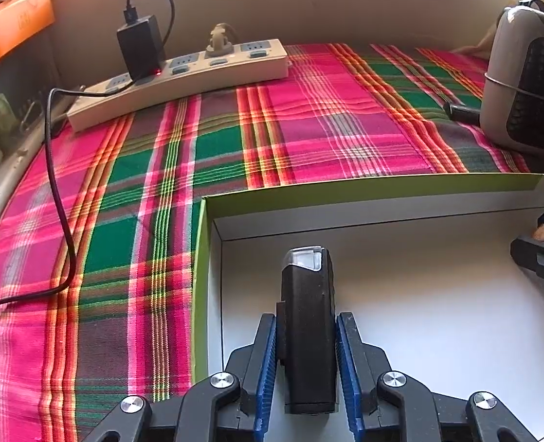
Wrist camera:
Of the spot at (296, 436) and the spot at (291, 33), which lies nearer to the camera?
the spot at (296, 436)
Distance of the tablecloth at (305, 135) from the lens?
218 millimetres
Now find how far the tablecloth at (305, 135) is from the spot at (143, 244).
138 millimetres
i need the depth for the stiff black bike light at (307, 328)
102 millimetres
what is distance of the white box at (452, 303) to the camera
125 millimetres
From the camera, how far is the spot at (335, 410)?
92 millimetres
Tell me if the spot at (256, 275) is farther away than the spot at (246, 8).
no
